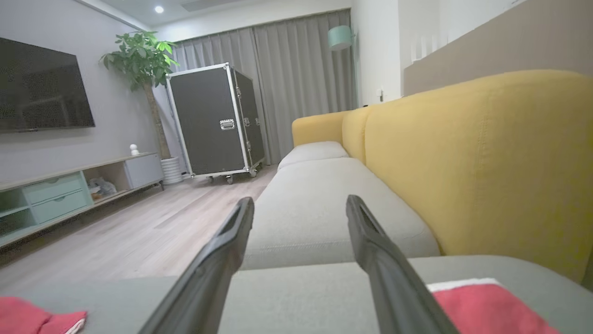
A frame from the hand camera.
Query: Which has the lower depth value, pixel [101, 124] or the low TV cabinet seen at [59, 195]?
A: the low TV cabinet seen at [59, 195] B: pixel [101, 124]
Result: A
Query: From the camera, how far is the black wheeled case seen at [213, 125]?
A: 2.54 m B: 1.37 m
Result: A
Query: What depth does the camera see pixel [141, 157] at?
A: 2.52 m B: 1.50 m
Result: A
